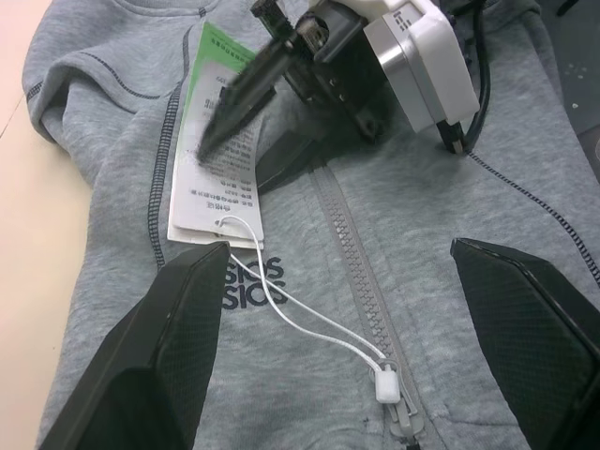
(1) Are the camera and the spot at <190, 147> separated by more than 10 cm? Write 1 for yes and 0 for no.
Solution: 1
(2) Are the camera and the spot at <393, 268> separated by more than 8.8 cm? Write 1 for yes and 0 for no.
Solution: 1
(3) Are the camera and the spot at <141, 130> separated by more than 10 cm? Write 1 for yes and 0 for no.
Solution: 1
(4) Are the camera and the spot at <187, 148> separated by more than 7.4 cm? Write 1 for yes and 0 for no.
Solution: 1
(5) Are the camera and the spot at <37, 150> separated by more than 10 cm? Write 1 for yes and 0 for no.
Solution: 1
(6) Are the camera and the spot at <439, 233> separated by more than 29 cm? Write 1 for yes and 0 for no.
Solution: 0
